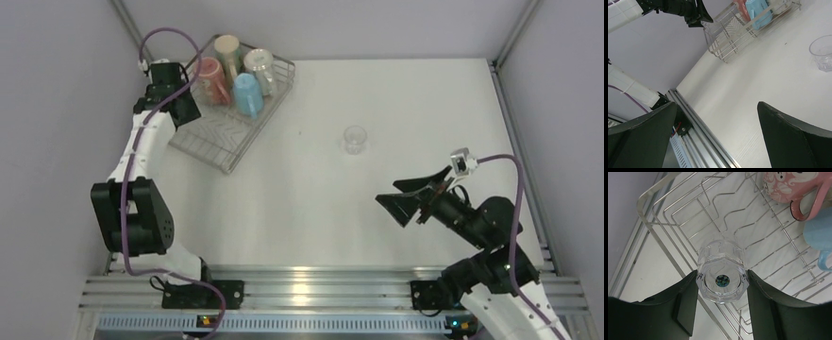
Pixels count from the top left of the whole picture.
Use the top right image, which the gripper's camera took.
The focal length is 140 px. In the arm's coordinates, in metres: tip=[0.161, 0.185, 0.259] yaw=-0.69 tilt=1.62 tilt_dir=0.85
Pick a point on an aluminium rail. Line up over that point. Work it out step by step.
Aluminium rail: at (698, 122)
Spot straight below the gripper: (784, 158)
Offset right in the image ≈ -0.274 m
Offset up in the image ≈ 0.173 m
Image right, in the arm's axes = (cos(yaw), sin(yaw)) = (cos(-0.69), sin(-0.69)) = (0.771, -0.637)
Image up, in the arm's axes = (-sin(yaw), cos(yaw)) = (0.637, 0.771)
Move = offset right · image right + offset up · image up = -0.274 · (0.771, -0.637) + 0.173 · (0.637, 0.771) = (-0.101, 0.308) m
Goal = tip + move = (0.161, 0.185) + (-0.101, 0.308) = (0.060, 0.493) m
Distance to move = √((-0.101)² + 0.308²) = 0.324 m
Lined up to begin with (within 0.02 m)? 0.324 ≥ 0.02, so no
